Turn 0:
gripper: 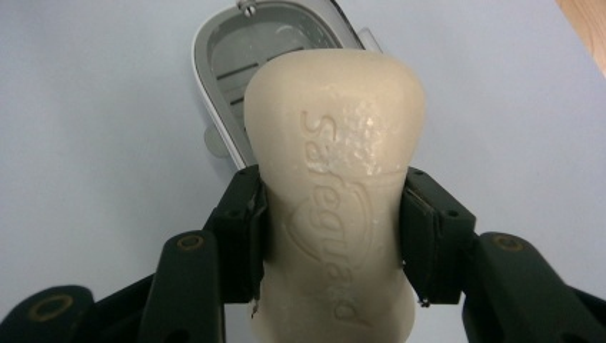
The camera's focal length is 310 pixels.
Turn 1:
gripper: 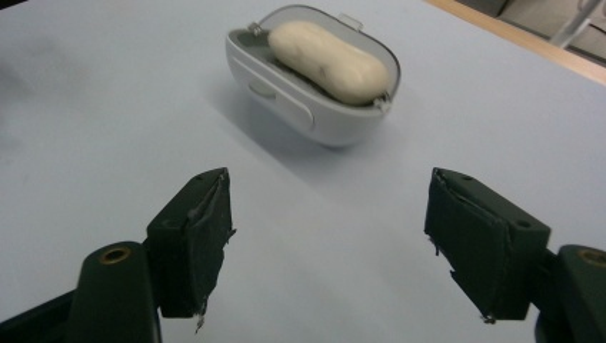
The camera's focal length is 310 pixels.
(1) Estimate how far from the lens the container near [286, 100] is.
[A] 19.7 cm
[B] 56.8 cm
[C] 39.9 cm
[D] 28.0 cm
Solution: [A] 19.7 cm
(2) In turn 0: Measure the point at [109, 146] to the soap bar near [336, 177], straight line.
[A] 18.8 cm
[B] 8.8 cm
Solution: [A] 18.8 cm
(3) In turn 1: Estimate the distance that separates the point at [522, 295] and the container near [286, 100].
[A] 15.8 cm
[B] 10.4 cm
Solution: [A] 15.8 cm
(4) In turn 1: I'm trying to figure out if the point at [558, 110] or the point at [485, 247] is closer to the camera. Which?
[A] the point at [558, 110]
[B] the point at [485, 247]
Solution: [B] the point at [485, 247]
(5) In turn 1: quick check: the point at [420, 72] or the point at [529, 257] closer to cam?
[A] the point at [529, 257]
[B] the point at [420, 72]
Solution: [A] the point at [529, 257]
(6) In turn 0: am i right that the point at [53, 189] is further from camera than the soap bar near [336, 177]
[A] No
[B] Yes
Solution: [B] Yes
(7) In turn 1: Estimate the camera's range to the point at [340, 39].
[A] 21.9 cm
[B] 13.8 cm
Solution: [A] 21.9 cm
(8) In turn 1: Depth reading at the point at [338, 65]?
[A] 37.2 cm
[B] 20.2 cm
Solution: [B] 20.2 cm
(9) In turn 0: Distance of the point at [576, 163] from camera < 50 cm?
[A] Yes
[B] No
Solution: [A] Yes
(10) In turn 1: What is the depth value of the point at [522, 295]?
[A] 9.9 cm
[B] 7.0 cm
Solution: [B] 7.0 cm
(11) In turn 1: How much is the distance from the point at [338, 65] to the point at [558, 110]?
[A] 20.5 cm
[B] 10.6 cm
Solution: [A] 20.5 cm
